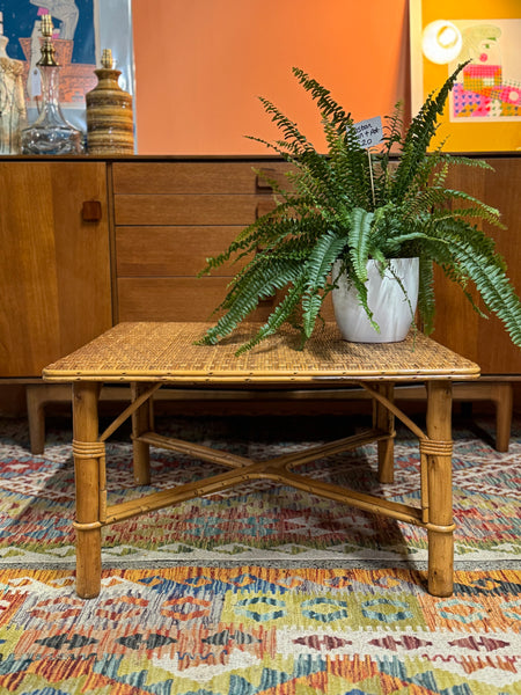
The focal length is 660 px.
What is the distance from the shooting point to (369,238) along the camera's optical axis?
4.13 ft

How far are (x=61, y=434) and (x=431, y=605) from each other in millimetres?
1605

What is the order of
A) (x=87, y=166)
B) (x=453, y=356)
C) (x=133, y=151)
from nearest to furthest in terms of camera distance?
(x=453, y=356), (x=87, y=166), (x=133, y=151)

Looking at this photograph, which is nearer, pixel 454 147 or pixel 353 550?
pixel 353 550

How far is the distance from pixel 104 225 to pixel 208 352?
0.89 meters

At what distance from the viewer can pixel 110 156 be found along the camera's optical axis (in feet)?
6.54

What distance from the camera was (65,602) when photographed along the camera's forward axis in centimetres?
124

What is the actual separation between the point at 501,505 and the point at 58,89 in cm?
192

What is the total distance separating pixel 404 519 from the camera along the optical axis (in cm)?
127

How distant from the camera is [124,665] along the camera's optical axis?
1.04 meters

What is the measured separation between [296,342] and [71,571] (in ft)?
2.20

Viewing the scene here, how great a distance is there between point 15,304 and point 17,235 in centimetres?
21

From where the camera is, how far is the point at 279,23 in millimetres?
2439

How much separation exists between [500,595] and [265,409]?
125 cm

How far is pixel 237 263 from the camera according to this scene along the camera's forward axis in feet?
6.75

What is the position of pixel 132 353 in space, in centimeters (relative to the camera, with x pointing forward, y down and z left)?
(131, 1, 25)

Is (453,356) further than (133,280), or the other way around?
(133,280)

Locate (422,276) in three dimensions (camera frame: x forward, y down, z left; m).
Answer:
(1.43, -0.15, -0.35)

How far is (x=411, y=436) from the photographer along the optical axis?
2.38 metres

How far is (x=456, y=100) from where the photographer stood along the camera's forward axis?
7.93 feet

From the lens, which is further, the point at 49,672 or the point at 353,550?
the point at 353,550

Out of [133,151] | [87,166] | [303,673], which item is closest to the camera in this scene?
[303,673]

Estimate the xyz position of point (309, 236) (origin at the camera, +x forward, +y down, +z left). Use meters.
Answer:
(1.38, -0.23, -0.10)
